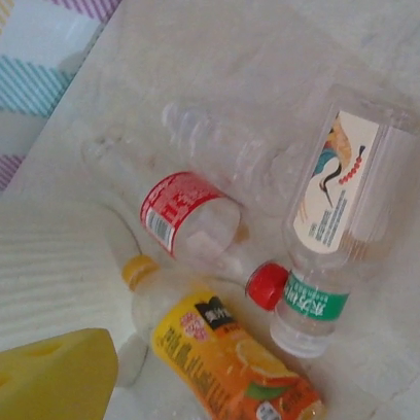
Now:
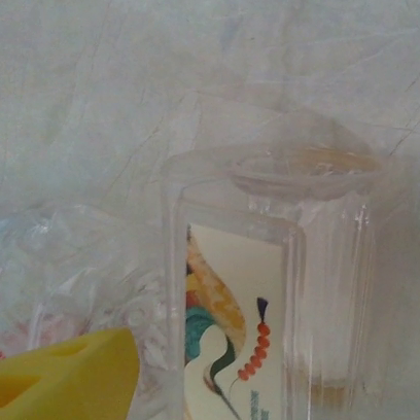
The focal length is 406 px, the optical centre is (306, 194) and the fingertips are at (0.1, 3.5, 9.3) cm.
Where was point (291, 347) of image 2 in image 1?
[369, 169]
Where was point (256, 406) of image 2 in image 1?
[342, 197]
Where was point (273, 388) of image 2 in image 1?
[353, 188]
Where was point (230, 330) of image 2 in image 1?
[342, 160]
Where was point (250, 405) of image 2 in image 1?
[339, 196]
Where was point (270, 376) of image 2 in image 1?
[354, 182]
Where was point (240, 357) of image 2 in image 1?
[342, 173]
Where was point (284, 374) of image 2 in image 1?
[362, 181]
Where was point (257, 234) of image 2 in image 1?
[370, 118]
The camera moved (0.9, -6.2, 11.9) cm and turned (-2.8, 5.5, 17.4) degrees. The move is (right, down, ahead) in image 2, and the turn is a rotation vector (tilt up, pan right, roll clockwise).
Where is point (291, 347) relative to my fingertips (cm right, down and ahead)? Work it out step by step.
Same point in image 1: (369, 169)
Lens distortion: small
Without the rotation = (369, 169) rotated by (2.8, -5.5, -17.4) degrees = (317, 138)
Parallax in y = 138 - 347 = -209 px
Pixels from centre = 138 - 194 = -56 px
Depth = (focal length * move down - pixels from centre * move ahead) / parallax = (406 * (-6.2) - (-56) * 11.9) / (-209) = (-2517.2 - (-666.4)) / (-209) = -1850.8 / (-209) = 8.9 cm
Right of the camera = (x - centre x) * depth / focal length = (291 - 306) * 8.9 / 406 = -0.3 cm
Down from the camera = (y - centre y) * depth / focal length = (347 - 194) * 8.9 / 406 = 3.4 cm
From the fingertips = (right, down, depth) - fingertips = (-0.3, 3.4, 8.9) - (0.1, 3.5, 9.3) = (-0.4, -0.1, -0.4) cm
Between the fingers? yes
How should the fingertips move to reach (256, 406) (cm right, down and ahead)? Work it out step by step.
Same point in image 1: (342, 197)
Lens distortion: small
Without the rotation = (342, 197) rotated by (2.8, -5.5, -17.4) degrees = (300, 172)
Parallax in y = 172 - 406 = -234 px
Pixels from centre = 172 - 194 = -22 px
Depth = (focal length * move down - pixels from centre * move ahead) / parallax = (406 * (-6.2) - (-22) * 11.9) / (-234) = (-2517.2 - (-261.8)) / (-234) = -2255.4 / (-234) = 9.6 cm
Right of the camera = (x - centre x) * depth / focal length = (256 - 306) * 9.6 / 406 = -1.2 cm
Down from the camera = (y - centre y) * depth / focal length = (406 - 194) * 9.6 / 406 = 5.0 cm
From the fingertips = (right, down, depth) - fingertips = (-1.2, 5.0, 9.6) - (0.1, 3.5, 9.3) = (-1.3, 1.5, 0.3) cm
Between the fingers? maybe
